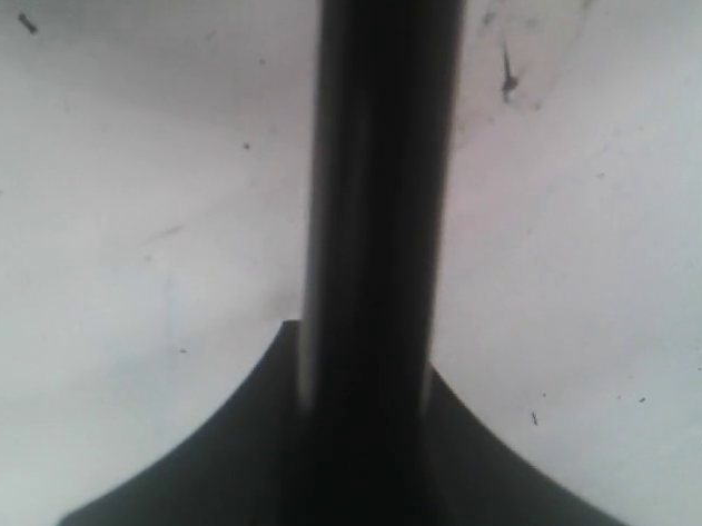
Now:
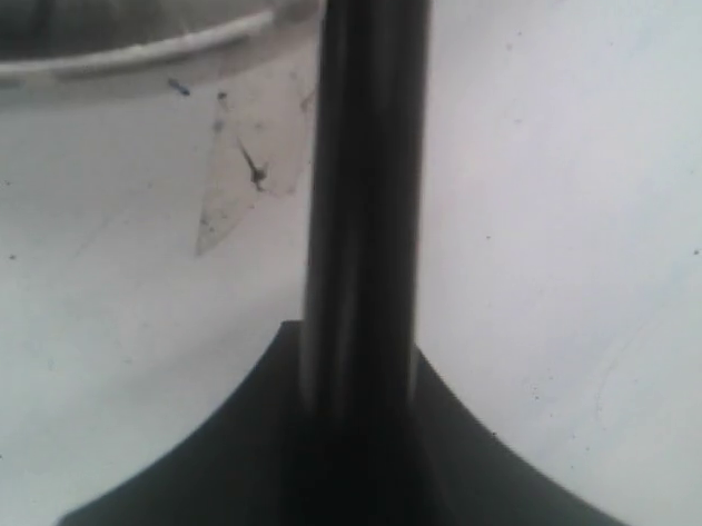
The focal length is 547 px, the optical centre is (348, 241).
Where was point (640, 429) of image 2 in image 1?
out of view
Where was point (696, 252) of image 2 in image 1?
out of view
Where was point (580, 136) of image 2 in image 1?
out of view
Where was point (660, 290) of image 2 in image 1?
out of view
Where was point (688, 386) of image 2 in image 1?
out of view
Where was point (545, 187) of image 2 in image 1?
out of view
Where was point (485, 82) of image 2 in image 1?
out of view
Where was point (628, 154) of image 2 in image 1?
out of view
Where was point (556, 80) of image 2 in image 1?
out of view
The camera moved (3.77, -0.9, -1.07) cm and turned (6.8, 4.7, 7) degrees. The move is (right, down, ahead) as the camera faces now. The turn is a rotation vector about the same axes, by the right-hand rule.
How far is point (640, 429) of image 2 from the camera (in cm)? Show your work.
In image 1: out of view, so can't triangulate
Depth ~ 20.2 cm
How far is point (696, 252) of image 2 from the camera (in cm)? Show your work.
In image 1: out of view, so can't triangulate
Depth ~ 17.5 cm
